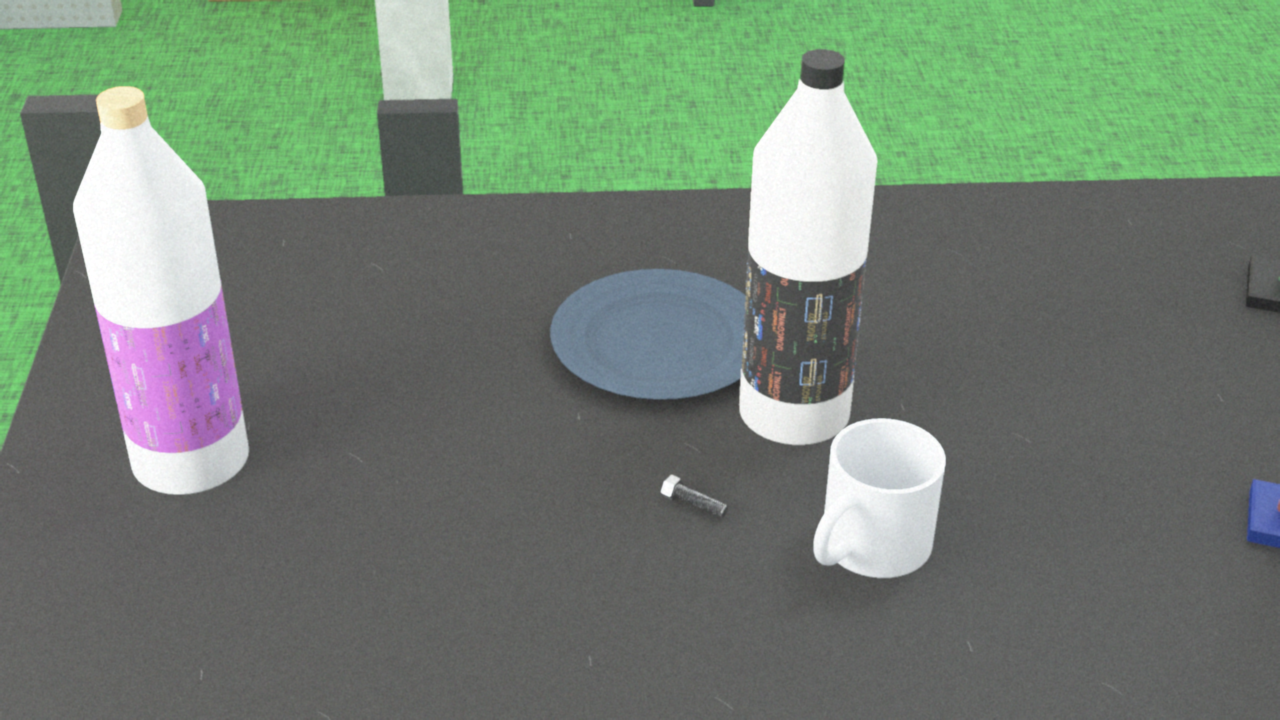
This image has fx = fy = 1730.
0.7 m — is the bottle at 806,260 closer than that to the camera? No.
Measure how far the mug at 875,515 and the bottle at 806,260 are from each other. 0.2 m.
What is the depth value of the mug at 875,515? 1.2 m.
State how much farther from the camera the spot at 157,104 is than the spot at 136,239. 2.2 m.
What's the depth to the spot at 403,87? 3.3 m.
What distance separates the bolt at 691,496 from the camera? 1.3 m.
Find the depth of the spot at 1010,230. 1.6 m.
